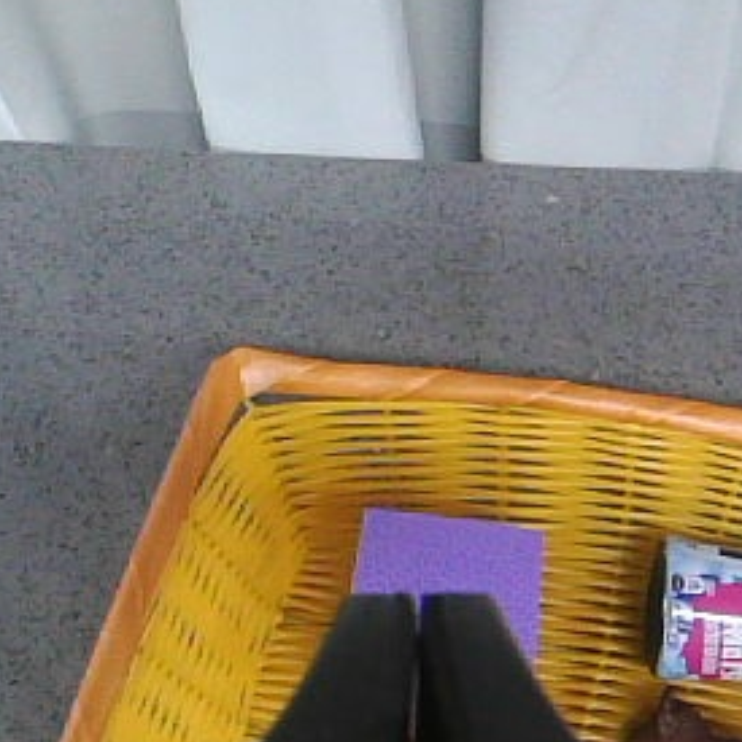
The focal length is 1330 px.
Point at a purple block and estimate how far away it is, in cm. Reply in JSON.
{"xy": [414, 554], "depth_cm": 42.7}
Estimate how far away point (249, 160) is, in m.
0.617
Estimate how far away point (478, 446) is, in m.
0.474
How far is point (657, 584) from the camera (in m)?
0.451
